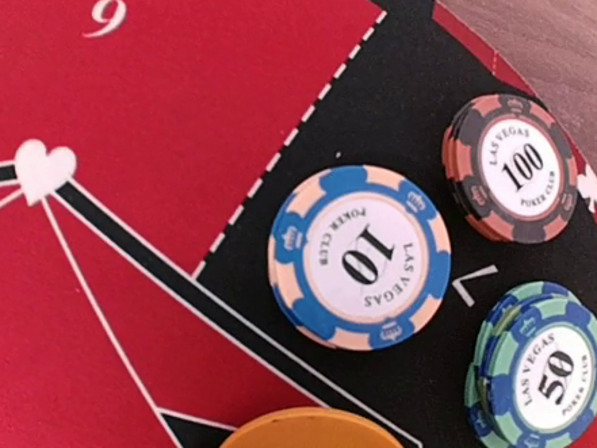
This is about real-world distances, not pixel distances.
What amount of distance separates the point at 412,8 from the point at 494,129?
44mm

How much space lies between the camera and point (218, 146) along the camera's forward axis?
10.5cm

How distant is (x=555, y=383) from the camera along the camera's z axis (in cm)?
9.6

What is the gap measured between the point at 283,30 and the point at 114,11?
45 mm

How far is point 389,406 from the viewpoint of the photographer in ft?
0.336

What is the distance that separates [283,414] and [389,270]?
3.8 centimetres

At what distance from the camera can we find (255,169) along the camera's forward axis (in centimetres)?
10.6

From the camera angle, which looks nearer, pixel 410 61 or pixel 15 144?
pixel 15 144

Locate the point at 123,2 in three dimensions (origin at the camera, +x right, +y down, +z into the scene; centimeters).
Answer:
(-4.6, -5.9, 10.6)

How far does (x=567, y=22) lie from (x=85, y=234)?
0.168m

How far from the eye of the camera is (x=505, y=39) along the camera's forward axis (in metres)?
0.128

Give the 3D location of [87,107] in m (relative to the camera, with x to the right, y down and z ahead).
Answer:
(-0.051, -0.028, 0.101)

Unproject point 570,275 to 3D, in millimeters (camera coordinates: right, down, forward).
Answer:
(79, 14, 117)

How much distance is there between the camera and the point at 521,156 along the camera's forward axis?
10.8cm

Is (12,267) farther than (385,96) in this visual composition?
No

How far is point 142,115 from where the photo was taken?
10.3 centimetres

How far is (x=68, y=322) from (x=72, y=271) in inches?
0.46

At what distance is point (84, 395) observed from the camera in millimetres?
91

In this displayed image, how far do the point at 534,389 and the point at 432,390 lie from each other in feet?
0.083

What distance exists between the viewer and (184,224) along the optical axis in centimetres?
10.1
